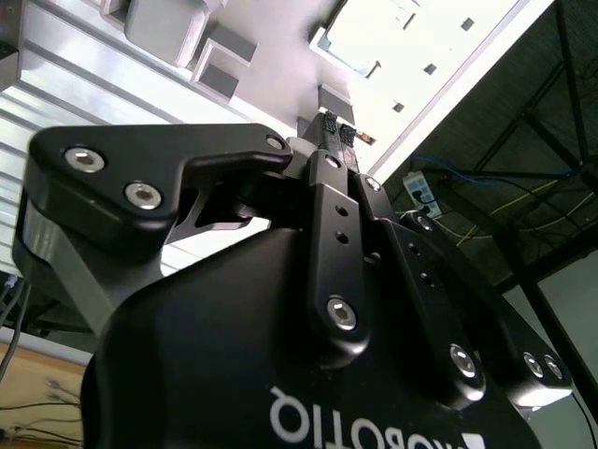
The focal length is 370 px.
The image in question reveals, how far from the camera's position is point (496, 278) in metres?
1.691

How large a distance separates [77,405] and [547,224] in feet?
5.820

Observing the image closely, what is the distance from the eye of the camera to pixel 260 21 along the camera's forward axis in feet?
0.918

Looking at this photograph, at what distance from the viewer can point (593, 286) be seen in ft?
3.601

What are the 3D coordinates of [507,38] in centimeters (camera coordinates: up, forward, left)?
(14.5, 28.8, -16.6)

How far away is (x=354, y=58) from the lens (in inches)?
11.30

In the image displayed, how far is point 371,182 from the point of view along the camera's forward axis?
0.136 metres

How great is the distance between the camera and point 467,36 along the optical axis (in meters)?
0.290

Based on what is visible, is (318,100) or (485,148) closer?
(318,100)

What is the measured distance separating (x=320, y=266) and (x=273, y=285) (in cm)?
1.1

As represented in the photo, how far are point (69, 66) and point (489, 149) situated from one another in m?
1.287

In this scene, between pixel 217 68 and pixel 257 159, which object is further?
pixel 217 68

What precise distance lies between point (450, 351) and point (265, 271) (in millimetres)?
42

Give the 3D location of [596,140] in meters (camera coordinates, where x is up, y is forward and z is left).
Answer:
(0.286, 1.268, -1.039)

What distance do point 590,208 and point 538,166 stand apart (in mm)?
353

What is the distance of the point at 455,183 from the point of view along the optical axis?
136.3 centimetres

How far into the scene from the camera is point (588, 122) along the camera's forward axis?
122.6cm

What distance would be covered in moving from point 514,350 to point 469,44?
27.9 centimetres

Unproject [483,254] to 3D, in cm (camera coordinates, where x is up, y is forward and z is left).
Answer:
(-13.7, 159.9, -80.9)

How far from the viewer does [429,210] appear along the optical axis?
1436 mm

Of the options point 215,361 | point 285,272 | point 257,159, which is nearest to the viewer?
point 215,361

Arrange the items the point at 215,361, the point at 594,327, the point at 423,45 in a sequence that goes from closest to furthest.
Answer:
the point at 215,361, the point at 423,45, the point at 594,327

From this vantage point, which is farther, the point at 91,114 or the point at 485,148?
the point at 485,148
